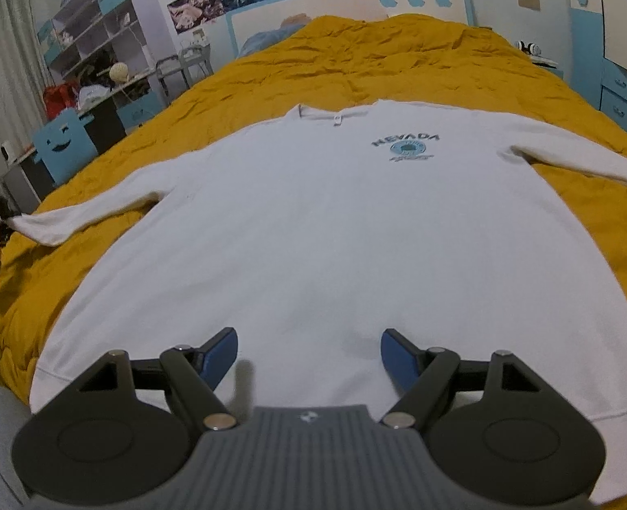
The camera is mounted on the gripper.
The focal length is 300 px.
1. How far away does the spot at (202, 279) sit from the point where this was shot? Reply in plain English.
In this image, the depth of the spot at (202, 279) is roughly 0.226 m.
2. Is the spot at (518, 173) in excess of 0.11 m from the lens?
yes
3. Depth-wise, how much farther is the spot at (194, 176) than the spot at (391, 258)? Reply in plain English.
From the camera, the spot at (194, 176) is more distant than the spot at (391, 258) by 0.221 m.
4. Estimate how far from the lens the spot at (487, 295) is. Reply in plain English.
The distance between the camera and the spot at (487, 295) comes out to 0.155 m.
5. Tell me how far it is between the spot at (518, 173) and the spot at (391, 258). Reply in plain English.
From the spot at (518, 173) to the spot at (391, 258) it is 0.183 m.
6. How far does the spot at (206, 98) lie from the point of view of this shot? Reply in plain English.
The z-distance from the camera to the spot at (206, 98) is 0.954 m.
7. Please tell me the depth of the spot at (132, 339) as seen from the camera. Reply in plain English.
The camera is separated from the spot at (132, 339) by 0.186 m.
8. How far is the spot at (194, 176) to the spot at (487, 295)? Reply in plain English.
Straight-line distance, the spot at (194, 176) to the spot at (487, 295): 0.413 m.
